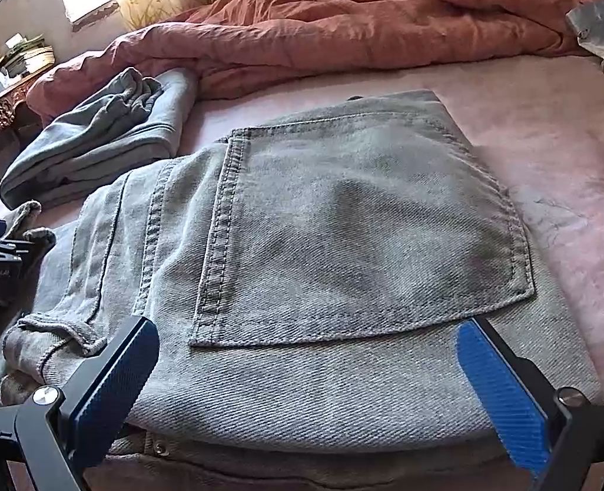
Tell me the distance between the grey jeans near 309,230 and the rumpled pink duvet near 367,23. 42.4 centimeters.
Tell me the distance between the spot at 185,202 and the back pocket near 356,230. 10.4 centimeters.
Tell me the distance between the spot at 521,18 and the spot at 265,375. 57.8 centimeters.
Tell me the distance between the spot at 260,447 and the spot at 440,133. 18.9 centimeters.
